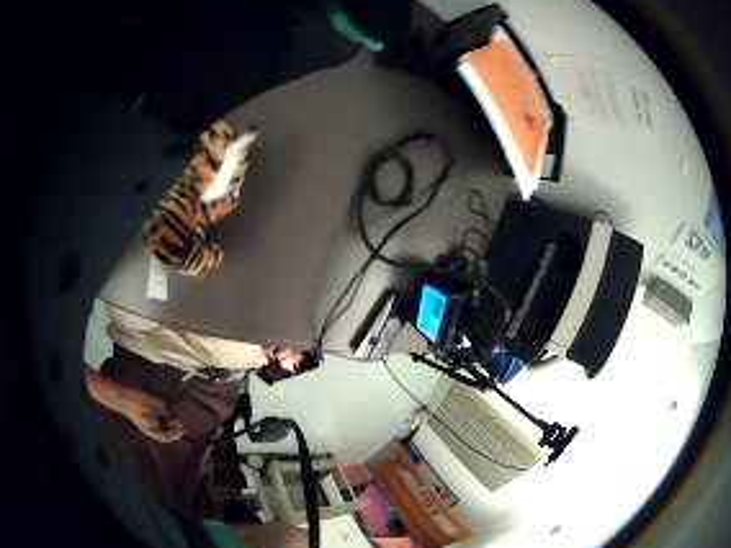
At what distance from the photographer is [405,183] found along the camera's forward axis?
0.944 ft

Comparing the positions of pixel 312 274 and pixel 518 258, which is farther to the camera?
pixel 518 258

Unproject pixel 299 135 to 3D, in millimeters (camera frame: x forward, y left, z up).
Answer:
(199, 83, 171)

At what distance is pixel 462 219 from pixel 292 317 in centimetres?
37.5

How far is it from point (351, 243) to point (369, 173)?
10.4cm

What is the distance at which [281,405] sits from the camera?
131.4 cm

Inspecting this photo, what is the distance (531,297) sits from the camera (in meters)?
0.58

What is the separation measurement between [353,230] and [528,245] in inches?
28.95

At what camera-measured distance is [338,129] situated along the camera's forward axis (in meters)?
0.21

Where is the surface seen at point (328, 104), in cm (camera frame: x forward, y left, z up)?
(19.5, 5.1, 21.9)

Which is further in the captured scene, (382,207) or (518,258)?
(518,258)

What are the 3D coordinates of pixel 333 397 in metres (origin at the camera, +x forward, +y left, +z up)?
(1.527, 0.289, -1.085)

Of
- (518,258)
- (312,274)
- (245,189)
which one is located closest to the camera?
(245,189)

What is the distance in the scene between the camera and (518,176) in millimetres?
258

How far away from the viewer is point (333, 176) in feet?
0.78

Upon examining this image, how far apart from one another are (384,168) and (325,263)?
16.7cm

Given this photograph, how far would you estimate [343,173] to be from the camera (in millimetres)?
243

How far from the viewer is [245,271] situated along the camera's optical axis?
9.21 inches

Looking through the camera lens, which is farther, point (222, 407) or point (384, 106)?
point (222, 407)

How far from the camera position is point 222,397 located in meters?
0.37

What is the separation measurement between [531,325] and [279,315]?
2.911 feet

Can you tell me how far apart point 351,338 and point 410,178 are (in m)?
0.30

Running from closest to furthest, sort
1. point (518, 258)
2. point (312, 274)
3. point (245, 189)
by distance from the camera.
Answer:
1. point (245, 189)
2. point (312, 274)
3. point (518, 258)
